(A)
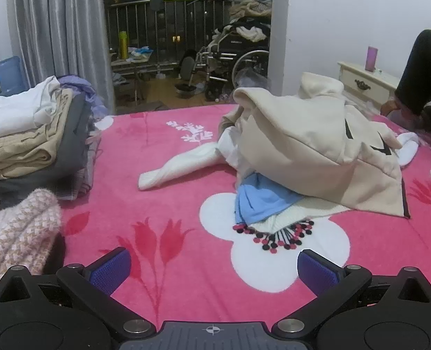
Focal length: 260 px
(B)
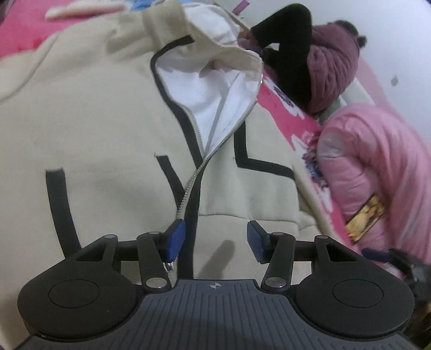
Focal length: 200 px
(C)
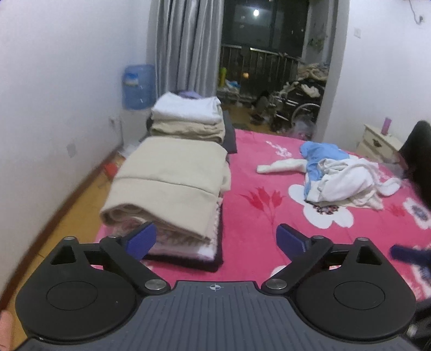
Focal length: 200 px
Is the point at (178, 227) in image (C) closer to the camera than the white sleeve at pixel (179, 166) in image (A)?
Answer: Yes.
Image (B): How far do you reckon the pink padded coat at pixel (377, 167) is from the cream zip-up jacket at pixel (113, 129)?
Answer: 611mm.
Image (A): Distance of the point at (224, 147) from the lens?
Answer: 479mm.
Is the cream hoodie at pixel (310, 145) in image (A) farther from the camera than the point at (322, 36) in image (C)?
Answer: No.
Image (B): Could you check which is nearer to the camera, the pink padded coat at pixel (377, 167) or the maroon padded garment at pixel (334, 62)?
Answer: The pink padded coat.
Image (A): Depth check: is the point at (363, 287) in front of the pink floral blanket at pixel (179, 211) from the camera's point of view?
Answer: Yes.
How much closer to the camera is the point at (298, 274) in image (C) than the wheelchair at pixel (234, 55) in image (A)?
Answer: 1885mm.
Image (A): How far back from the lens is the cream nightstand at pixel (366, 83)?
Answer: 1278mm.
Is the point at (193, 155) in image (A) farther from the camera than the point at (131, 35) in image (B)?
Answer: Yes.
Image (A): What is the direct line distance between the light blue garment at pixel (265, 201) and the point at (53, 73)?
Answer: 1451mm.
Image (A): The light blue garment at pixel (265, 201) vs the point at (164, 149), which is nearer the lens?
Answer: The light blue garment at pixel (265, 201).
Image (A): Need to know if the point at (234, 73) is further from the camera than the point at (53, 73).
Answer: Yes.
